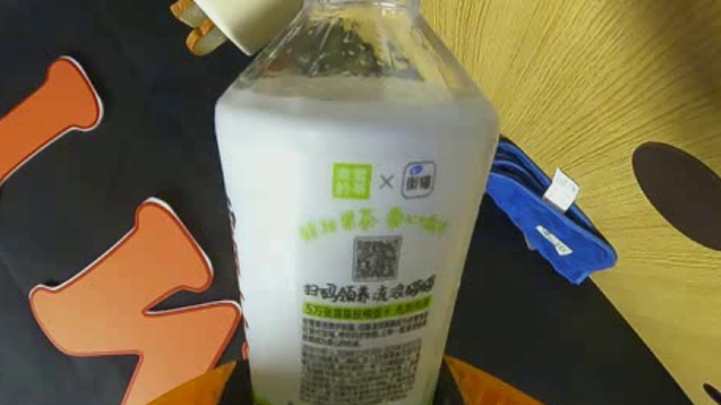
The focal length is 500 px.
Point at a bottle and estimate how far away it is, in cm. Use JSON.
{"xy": [357, 125], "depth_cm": 7.8}
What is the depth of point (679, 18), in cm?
20.2
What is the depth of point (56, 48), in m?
0.654
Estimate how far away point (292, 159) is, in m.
0.082
